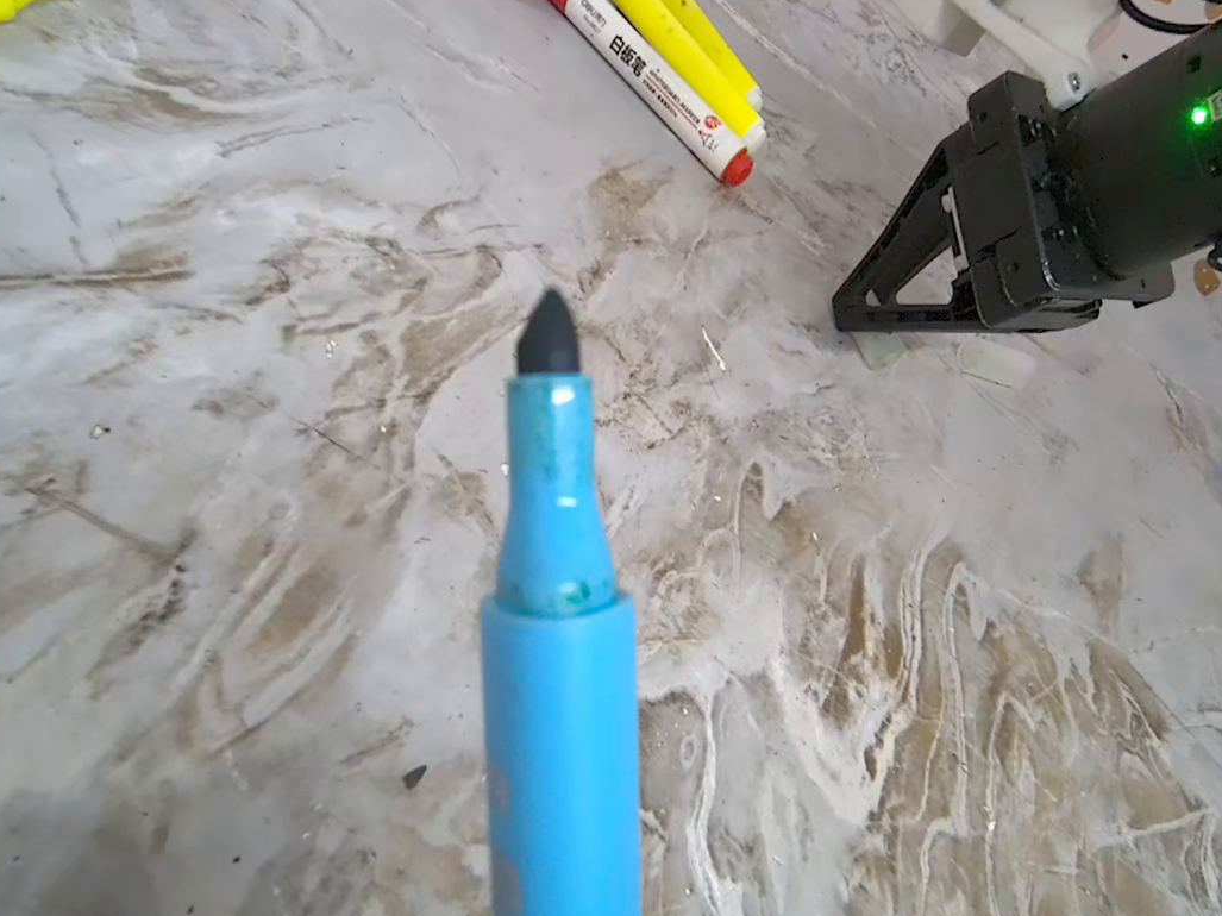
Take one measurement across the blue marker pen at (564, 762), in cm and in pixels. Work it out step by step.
Actual span ≈ 1.3 cm
Edges: (488, 765), (638, 760)
Apparent span = √((638 - 488)² + (765 - 760)²) = 150 px
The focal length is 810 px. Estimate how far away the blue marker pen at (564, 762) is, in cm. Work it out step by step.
Distance from the camera = focal length · actual span / apparent span = 810 · 1.3 / 150 = 7.0 cm
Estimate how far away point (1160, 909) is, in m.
0.279
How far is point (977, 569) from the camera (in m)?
0.317
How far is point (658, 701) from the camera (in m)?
0.226
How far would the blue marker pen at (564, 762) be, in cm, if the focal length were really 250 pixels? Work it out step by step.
Distance from the camera = focal length · actual span / apparent span = 250 · 1.3 / 150 = 2.2 cm
